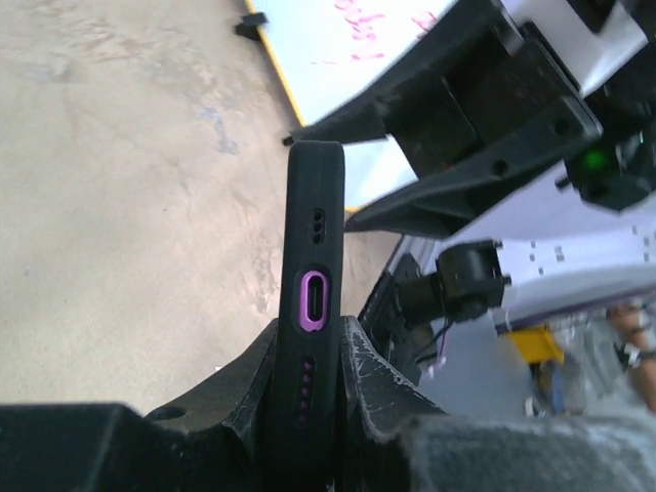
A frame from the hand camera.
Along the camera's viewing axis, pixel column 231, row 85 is 50.0 centimetres out.
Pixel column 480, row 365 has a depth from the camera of 73.9 centimetres.
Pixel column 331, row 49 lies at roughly 54.6 centimetres from the camera.
